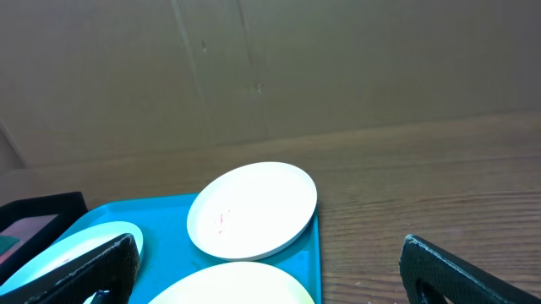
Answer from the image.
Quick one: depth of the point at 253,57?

around 58.3 cm

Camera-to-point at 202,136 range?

around 69.2 cm

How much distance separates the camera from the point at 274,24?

around 54.5 cm

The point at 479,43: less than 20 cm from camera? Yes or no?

no

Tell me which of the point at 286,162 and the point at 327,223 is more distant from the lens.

the point at 286,162

